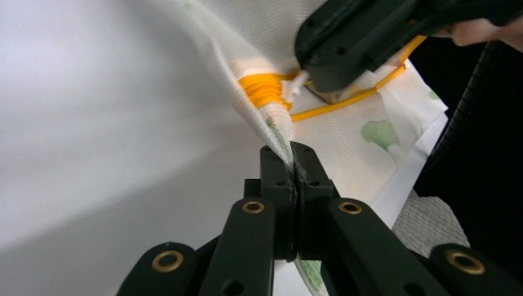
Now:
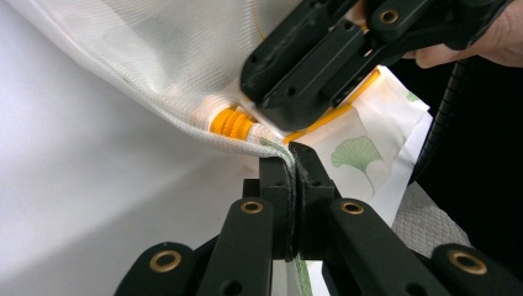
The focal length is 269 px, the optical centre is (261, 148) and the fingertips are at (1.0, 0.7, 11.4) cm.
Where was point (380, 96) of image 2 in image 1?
[404, 89]
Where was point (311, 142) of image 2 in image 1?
[341, 117]
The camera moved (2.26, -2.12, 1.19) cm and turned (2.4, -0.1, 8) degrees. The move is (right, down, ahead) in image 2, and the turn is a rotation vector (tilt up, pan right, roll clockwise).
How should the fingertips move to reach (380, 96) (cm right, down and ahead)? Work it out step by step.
Same point in image 1: (404, 89)
Lens distortion: small
Corrected for the turn = (404, 89) rotated by (-2.4, 0.1, -8) degrees = (394, 82)
Parallax in x = 394 − 380 = 14 px
Pixels from centre = 394 − 261 = 133 px
Depth = (focal length × move right − pixels from centre × move ahead) ÷ parallax = (269 × 2.26 − 133 × 1.19) ÷ 14 = (607.94 − 158.27) ÷ 14 = 449.67 ÷ 14 = 32.1 cm
Right of the camera = (x − centre x) × depth ÷ focal length = (380 − 261) × 32.1 ÷ 269 = 14.2 cm
Down from the camera = (y − centre y) × depth ÷ focal length = (96 − 148) × 32.1 ÷ 269 = -6.2 cm
Offset = (right, down, depth) − fingertips = (14.2, -6.2, 32.1) − (1.0, 0.7, 11.4) = (13.2, -6.9, 20.7) cm
Is that point where the fingertips would close? no
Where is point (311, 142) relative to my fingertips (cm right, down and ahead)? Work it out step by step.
Same point in image 1: (341, 117)
Lens distortion: small
Corrected for the turn = (341, 117) rotated by (-2.4, 0.1, -8) degrees = (337, 118)
Parallax in x = 337 − 311 = 26 px
Pixels from centre = 337 − 261 = 76 px
Depth = (focal length × move right − pixels from centre × move ahead) ÷ parallax = (269 × 2.26 − 76 × 1.19) ÷ 26 = (607.94 − 90.44) ÷ 26 = 517.5 ÷ 26 = 19.9 cm
Right of the camera = (x − centre x) × depth ÷ focal length = (311 − 261) × 19.9 ÷ 269 = 3.7 cm
Down from the camera = (y − centre y) × depth ÷ focal length = (142 − 148) × 19.9 ÷ 269 = -0.4 cm
Offset = (right, down, depth) − fingertips = (3.7, -0.4, 19.9) − (1.0, 0.7, 11.4) = (2.7, -1.1, 8.5) cm
Is that point where the fingertips would close? no
